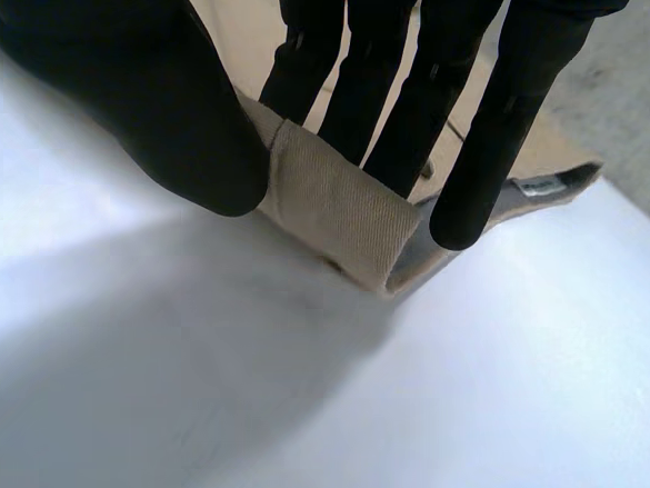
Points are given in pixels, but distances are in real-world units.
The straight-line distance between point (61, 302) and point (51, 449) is 4 centimeters.
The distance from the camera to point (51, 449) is 11 centimeters.
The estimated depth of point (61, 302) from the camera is 13 centimeters.
